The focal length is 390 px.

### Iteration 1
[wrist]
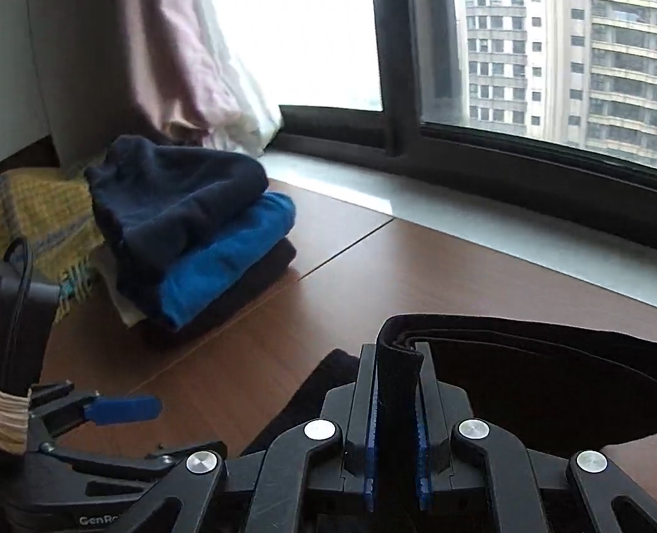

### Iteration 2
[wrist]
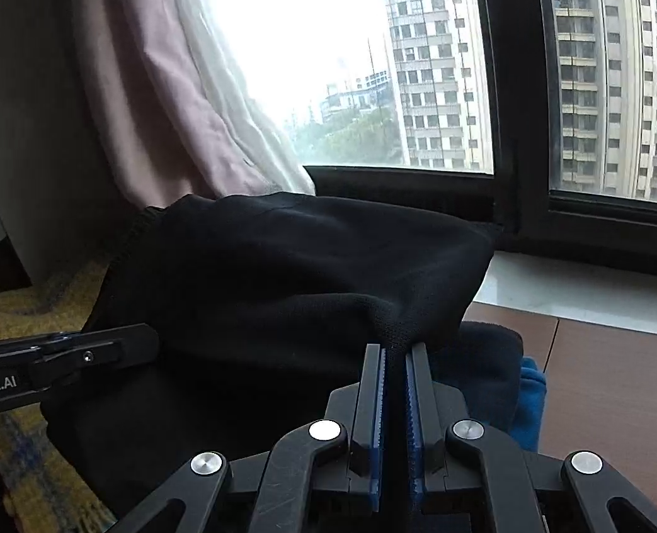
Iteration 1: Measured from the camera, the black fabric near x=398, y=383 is 10.1 centimetres away.
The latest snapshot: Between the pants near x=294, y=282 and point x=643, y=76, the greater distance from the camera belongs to point x=643, y=76.
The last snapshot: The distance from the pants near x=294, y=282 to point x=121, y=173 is 48.7 centimetres.
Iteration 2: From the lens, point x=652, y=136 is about 35.6 centimetres away.
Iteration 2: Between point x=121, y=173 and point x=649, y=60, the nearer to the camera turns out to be point x=649, y=60.
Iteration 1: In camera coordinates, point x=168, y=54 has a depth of 71.5 centimetres.
